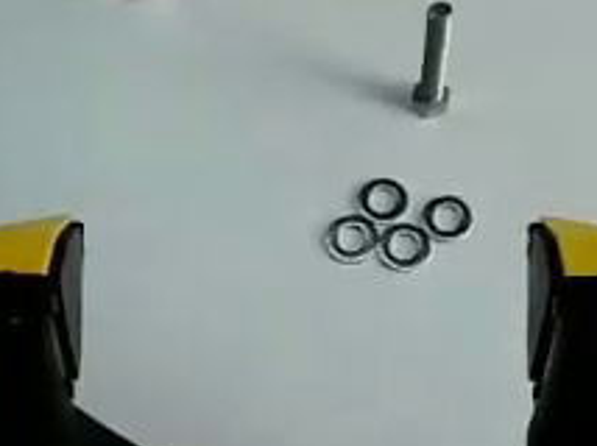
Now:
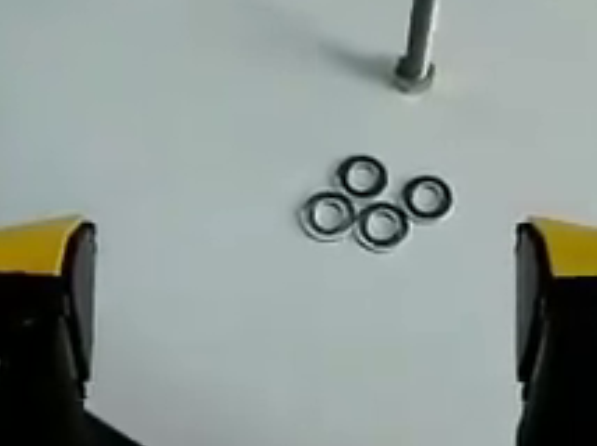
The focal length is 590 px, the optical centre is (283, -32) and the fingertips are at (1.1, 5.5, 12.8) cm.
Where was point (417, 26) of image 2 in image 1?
[430, 51]
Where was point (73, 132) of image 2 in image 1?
[96, 166]
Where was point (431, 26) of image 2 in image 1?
[443, 51]
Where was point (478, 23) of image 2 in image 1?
[490, 45]
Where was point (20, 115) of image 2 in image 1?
[43, 151]
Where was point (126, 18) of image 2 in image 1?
[143, 54]
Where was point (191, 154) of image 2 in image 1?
[213, 185]
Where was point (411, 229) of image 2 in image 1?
[432, 248]
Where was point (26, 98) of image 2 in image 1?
[49, 135]
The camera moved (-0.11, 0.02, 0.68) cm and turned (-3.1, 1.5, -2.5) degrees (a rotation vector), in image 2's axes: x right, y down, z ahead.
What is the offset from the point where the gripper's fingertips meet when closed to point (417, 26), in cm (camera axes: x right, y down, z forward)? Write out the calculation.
In image 1: (430, 51)
Lens distortion: small
With the camera's turn undone = (430, 51) rotated by (3.1, -1.5, 2.5) degrees = (410, 24)
Shift in x = 410 − 417 = -7 px, too small to triangulate
Estimated depth ≈ 21.0 cm
Right of the camera = (x − centre x) × depth ÷ focal length = (417 − 283) × 21.0 ÷ 590 = 4.8 cm
Down from the camera = (y − centre y) × depth ÷ focal length = (26 − (-32)) × 21.0 ÷ 590 = 2.1 cm
From the fingertips = (right, down, depth) − fingertips = (4.8, 2.1, 21.0) − (1.1, 5.5, 12.8) = (3.7, -3.4, 8.2) cm
Between the fingers? no
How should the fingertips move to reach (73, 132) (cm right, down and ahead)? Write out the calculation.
In image 1: (96, 166)
Lens distortion: too large to triangulate
Estimated depth ≈ 23.3 cm
Right of the camera ≈ -8.9 cm
Down from the camera ≈ 7.0 cm
From the fingertips = (right, down, depth) − fingertips = (-8.9, 7.0, 23.3) − (1.1, 5.5, 12.8) = (-10.0, 1.5, 10.5) cm
Between the fingers? no
